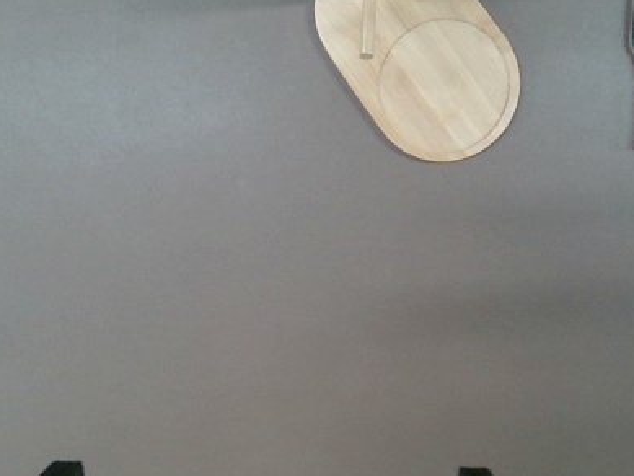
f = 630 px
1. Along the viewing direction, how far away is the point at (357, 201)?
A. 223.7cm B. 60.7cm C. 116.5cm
B.
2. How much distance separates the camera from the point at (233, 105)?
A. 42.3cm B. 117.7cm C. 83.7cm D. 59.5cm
D.
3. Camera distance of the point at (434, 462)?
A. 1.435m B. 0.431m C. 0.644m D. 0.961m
C.
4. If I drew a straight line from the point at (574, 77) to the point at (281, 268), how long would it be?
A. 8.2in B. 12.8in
B.
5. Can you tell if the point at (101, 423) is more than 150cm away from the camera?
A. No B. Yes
A.
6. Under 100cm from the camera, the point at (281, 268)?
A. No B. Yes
B.
